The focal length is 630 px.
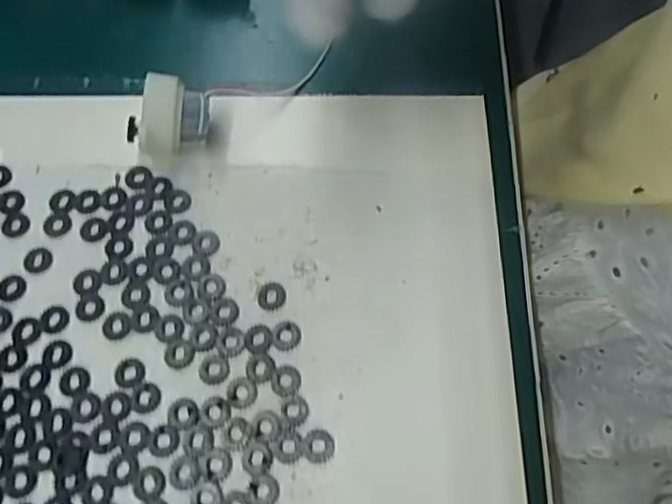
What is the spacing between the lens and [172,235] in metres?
0.25

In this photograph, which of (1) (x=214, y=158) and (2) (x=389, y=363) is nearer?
(2) (x=389, y=363)

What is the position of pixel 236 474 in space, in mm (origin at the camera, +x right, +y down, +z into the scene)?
(-33, 73, 222)

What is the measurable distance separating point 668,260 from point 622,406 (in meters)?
0.09

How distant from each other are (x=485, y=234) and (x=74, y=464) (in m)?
0.17

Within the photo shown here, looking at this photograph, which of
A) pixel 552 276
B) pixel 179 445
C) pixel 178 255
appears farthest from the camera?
pixel 552 276

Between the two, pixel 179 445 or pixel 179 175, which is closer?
pixel 179 445

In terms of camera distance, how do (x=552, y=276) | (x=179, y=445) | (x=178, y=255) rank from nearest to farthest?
(x=179, y=445) < (x=178, y=255) < (x=552, y=276)

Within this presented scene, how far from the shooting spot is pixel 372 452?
22.2 centimetres

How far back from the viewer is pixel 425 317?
23.6cm

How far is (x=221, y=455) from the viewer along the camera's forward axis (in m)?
0.22

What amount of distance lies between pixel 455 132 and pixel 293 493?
0.15 meters

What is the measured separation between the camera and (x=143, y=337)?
0.784 feet

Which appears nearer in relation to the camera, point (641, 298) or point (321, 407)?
point (321, 407)

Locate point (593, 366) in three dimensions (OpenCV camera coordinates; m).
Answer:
(0.122, 0.053, 0.304)

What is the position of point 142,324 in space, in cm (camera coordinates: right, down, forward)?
(-7.1, 2.5, 24.0)

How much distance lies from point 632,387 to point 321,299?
0.15m

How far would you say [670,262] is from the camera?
0.763ft

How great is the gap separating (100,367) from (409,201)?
13.1cm

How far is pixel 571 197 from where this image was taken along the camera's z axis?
0.26 meters

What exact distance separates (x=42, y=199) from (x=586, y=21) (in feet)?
4.05

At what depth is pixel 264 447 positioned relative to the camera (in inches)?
8.82

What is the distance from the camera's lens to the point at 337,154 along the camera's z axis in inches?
10.36
